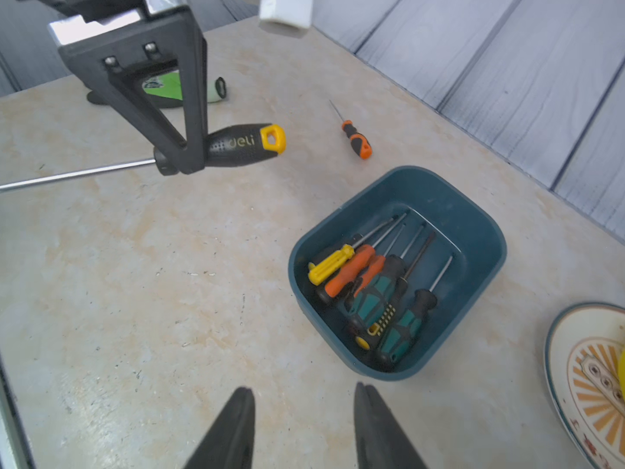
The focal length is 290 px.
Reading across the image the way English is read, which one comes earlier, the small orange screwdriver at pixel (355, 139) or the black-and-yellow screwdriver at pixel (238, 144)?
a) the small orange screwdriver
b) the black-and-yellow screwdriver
b) the black-and-yellow screwdriver
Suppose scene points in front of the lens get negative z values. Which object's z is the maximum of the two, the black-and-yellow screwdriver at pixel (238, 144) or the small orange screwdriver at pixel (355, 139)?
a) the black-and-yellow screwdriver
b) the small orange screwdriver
a) the black-and-yellow screwdriver
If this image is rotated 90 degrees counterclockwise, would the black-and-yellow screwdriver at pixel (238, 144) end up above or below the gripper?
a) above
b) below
b) below
